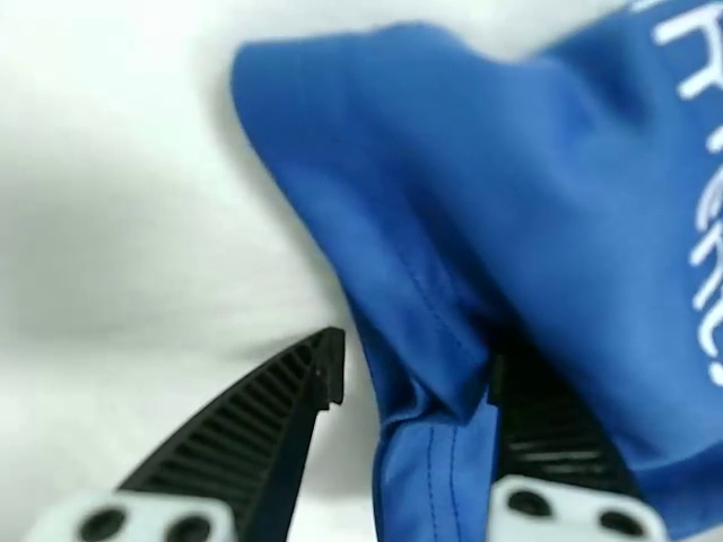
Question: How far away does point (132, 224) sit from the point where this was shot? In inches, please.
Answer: The depth is 4.1 inches.

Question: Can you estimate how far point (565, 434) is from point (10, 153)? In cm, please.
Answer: Best guess: 11.3 centimetres.

